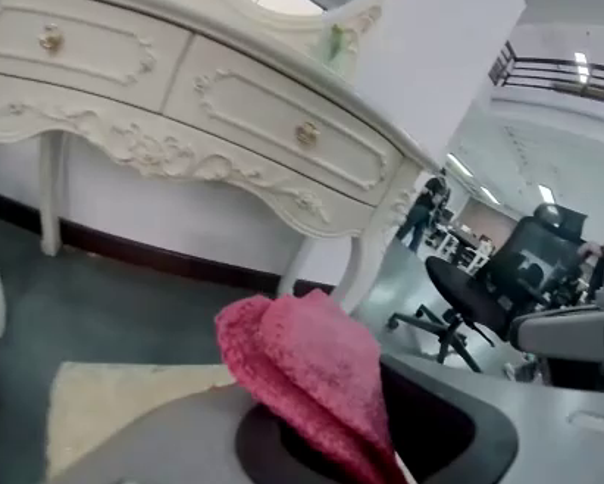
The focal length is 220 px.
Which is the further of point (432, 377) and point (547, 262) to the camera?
point (547, 262)

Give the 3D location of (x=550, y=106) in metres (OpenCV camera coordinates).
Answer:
(2.908, -1.793, 1.344)

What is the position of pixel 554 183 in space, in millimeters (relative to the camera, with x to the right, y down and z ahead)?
(4738, -1232, 2383)

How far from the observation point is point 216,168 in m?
0.342

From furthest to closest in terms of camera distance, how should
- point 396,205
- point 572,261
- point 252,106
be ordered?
point 572,261
point 396,205
point 252,106

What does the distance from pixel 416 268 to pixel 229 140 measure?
2.581m

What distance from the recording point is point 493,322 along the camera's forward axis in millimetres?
688

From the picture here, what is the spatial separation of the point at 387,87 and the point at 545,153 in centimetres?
394.4

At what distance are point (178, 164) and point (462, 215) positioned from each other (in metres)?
6.721

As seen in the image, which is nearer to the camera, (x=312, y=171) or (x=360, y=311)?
(x=312, y=171)

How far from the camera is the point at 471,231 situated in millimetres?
4948

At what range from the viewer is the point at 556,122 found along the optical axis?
129.5cm

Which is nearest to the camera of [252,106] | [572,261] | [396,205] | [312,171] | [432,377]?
[432,377]

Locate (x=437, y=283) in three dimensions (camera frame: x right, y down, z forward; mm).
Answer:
(652, 208, 929)

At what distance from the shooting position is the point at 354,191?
391mm

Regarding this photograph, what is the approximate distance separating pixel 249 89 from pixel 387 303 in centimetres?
141.9

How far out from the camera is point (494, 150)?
3.192 m

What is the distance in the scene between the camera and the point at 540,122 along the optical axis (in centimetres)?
150.5

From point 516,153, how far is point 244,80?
4926 millimetres

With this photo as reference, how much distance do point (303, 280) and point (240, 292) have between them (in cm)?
29.3

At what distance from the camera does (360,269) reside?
506 mm

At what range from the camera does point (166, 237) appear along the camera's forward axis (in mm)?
828
